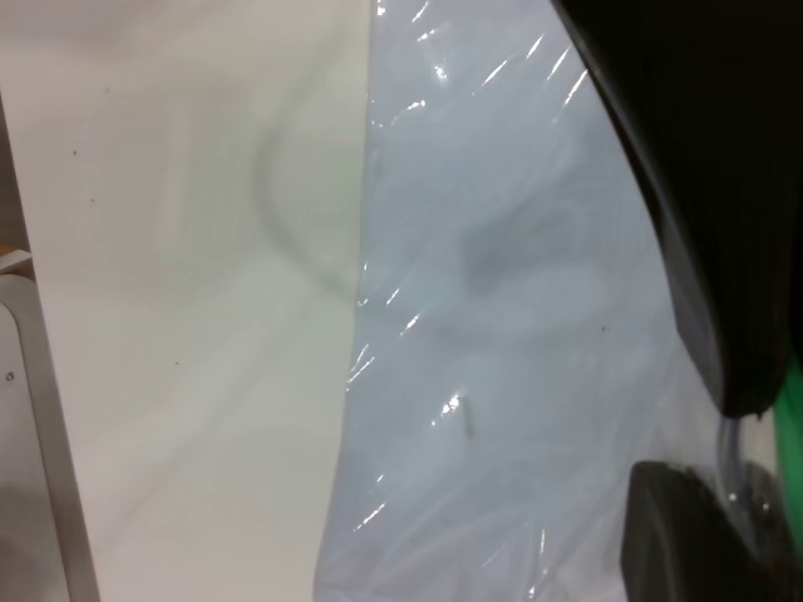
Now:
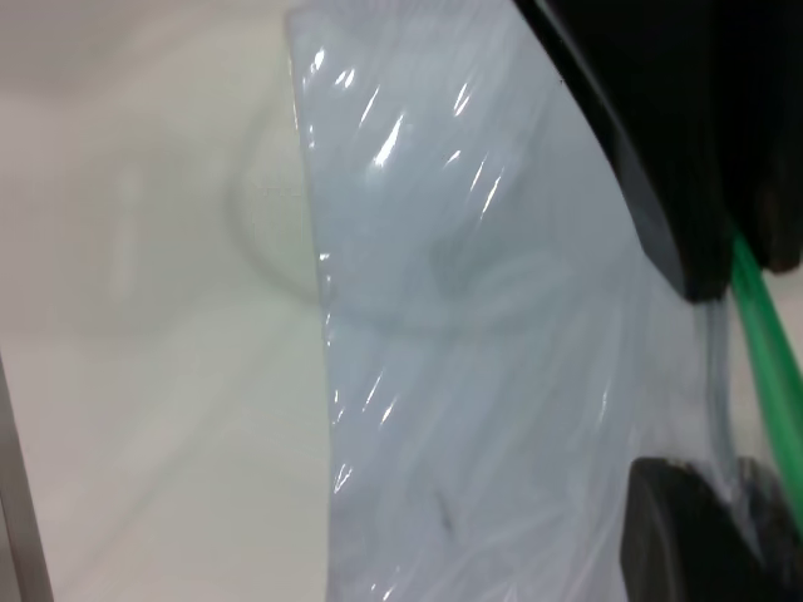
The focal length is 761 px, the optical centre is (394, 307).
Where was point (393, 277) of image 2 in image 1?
[469, 250]
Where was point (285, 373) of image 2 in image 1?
[347, 347]
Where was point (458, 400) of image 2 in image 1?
[536, 389]
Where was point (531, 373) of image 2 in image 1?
[620, 363]
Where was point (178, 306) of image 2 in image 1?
[236, 270]
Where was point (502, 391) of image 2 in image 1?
[586, 382]
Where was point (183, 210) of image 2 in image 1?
[244, 166]
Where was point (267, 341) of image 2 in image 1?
[329, 313]
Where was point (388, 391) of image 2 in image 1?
[459, 374]
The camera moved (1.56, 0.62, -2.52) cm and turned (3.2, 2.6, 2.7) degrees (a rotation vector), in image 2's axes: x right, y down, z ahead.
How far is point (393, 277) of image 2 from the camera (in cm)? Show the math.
Same point in image 1: (469, 250)
Lens distortion: small
Without the rotation = (469, 250) rotated by (-3.2, -2.6, -2.7) degrees = (432, 290)
Shift in x = 432 − 393 = 39 px
Pixels from centre = 432 − 394 = 38 px
Depth = (focal length × move right − pixels from centre × move ahead) ÷ shift = (761 × 1.56 − 38 × (-2.52)) ÷ 39 = (1187.16 − (-95.76)) ÷ 39 = 1282.92 ÷ 39 = 32.9 cm
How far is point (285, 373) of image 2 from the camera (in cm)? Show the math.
Same point in image 1: (347, 347)
Lens distortion: small
Without the rotation = (347, 347) rotated by (-3.2, -2.6, -2.7) degrees = (315, 393)
Shift in x = 315 − 285 = 30 px
Pixels from centre = 315 − 394 = -79 px
Depth = (focal length × move right − pixels from centre × move ahead) ÷ shift = (761 × 1.56 − (-79) × (-2.52)) ÷ 30 = (1187.16 − 199.08) ÷ 30 = 988.08 ÷ 30 = 32.9 cm
